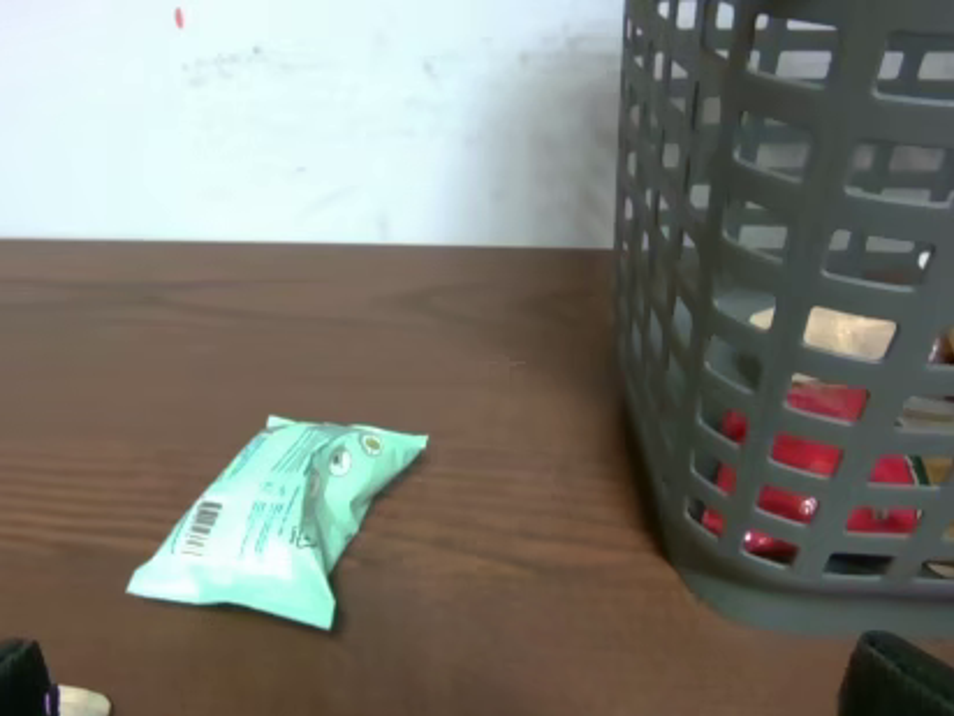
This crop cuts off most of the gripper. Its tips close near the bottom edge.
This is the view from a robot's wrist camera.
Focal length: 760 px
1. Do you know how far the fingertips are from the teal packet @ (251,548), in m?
0.205 m.
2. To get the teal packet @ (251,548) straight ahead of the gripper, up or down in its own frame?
Down.
